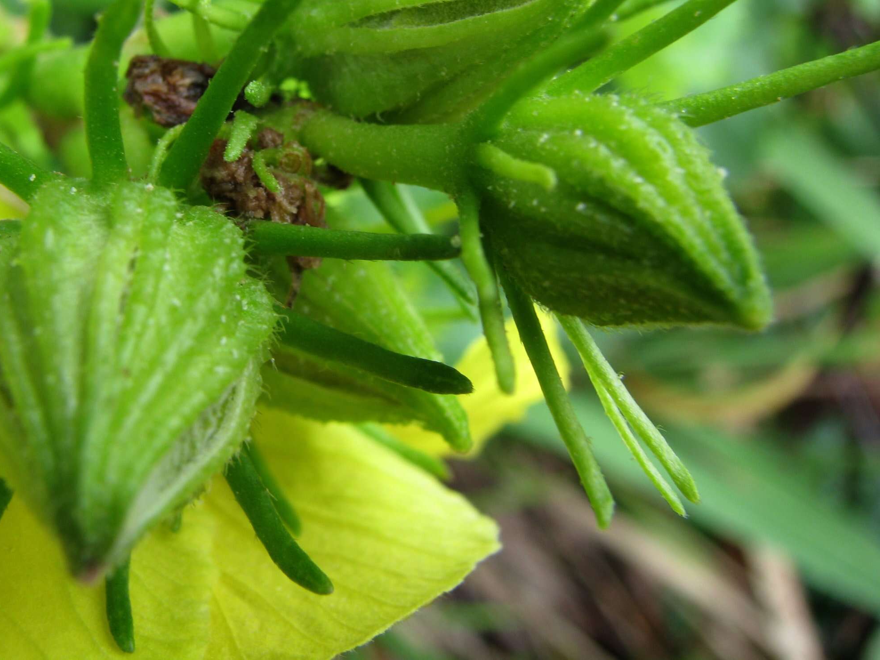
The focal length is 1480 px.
[INFO] the ribbed green bud near column 112, row 360 range from camera: 7.0cm
[INFO] camera range to the point at column 528, row 268: 7.6cm
[INFO] the point at column 374, row 22 ↔ the ribbed green bud near column 112, row 360 distance: 2.6cm
[INFO] line length the point at column 609, row 201 to the point at column 328, row 303: 2.1cm
[INFO] distance camera to the point at column 374, row 22: 8.4cm
[INFO] camera range to the point at column 328, row 303: 8.8cm
[INFO] the point at column 609, row 201 observed depth: 7.3cm
